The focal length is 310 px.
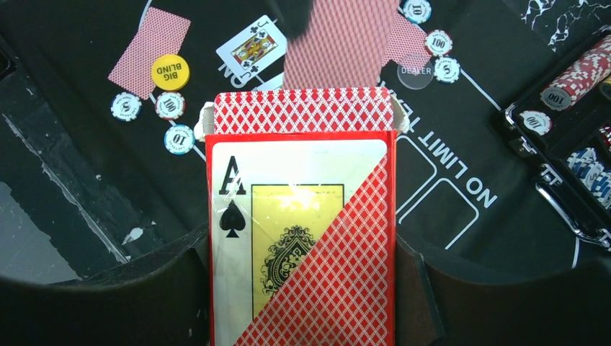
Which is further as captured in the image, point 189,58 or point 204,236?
point 189,58

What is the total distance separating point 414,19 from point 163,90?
36.3cm

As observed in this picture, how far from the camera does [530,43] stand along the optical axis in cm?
44.3

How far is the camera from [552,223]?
41.6cm

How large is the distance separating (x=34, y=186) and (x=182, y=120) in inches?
8.13

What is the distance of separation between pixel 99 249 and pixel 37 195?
0.108 metres

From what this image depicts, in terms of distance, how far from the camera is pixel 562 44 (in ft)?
1.459

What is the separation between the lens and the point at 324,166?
103mm

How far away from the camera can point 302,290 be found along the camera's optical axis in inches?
4.07

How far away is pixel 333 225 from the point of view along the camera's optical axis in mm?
103

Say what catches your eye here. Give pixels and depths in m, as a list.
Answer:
- red card box (302, 216): 0.104 m

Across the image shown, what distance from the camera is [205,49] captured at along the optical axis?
42.6 cm

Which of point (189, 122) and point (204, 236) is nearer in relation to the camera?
point (204, 236)

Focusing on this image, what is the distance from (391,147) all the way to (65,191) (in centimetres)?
45.1

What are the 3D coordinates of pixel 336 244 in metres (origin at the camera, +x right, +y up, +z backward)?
(0.010, -0.022, -0.102)

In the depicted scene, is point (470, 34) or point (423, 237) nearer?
point (423, 237)

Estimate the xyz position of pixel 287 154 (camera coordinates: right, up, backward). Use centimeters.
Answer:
(-0.6, 0.7, -10.5)

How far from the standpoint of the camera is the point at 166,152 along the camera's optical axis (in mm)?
409
